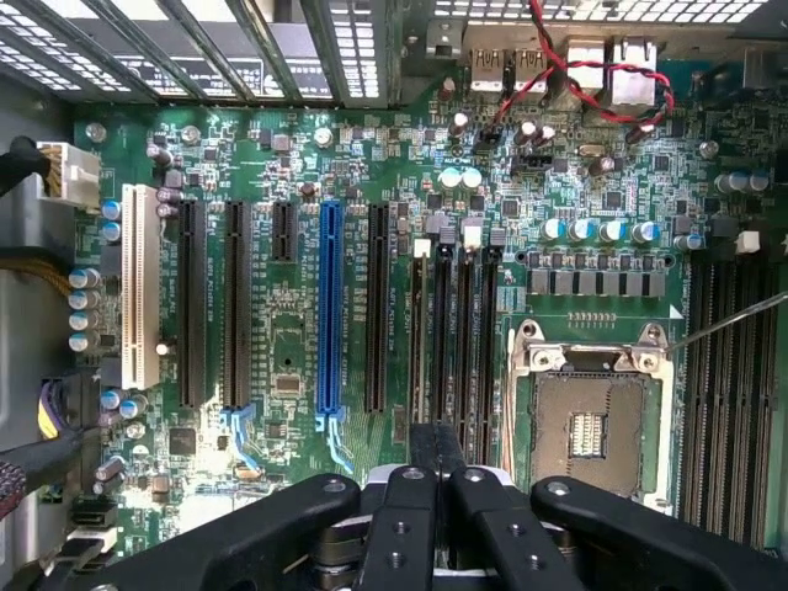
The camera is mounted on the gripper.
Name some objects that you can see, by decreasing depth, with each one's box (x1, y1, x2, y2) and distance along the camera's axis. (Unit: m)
1. black memory slot: [454, 249, 475, 453]; 0.213 m
2. black memory slot: [430, 245, 453, 421]; 0.212 m
3. silver cylindrical capacitor: [95, 456, 126, 481]; 0.211 m
4. black expansion slot: [364, 204, 389, 412]; 0.209 m
5. silver cylindrical capacitor: [673, 234, 704, 252]; 0.207 m
6. silver cylindrical capacitor: [539, 218, 565, 241]; 0.207 m
7. black expansion slot: [223, 202, 251, 410]; 0.206 m
8. silver cylindrical capacitor: [715, 171, 749, 195]; 0.206 m
9. silver cylindrical capacitor: [632, 222, 660, 244]; 0.206 m
10. blue expansion slot: [316, 201, 344, 415]; 0.206 m
11. silver cylindrical capacitor: [69, 330, 100, 353]; 0.205 m
12. silver cylindrical capacitor: [68, 267, 101, 289]; 0.205 m
13. silver cylindrical capacitor: [68, 289, 100, 310]; 0.204 m
14. black expansion slot: [176, 201, 207, 408]; 0.204 m
15. black memory slot: [476, 247, 501, 465]; 0.203 m
16. silver cylindrical capacitor: [147, 144, 172, 167]; 0.203 m
17. silver cylindrical capacitor: [587, 156, 616, 177]; 0.201 m
18. silver cylindrical capacitor: [513, 121, 539, 147]; 0.199 m
19. silver cylindrical capacitor: [448, 112, 469, 138]; 0.199 m
20. white PCI slot: [121, 185, 160, 390]; 0.196 m

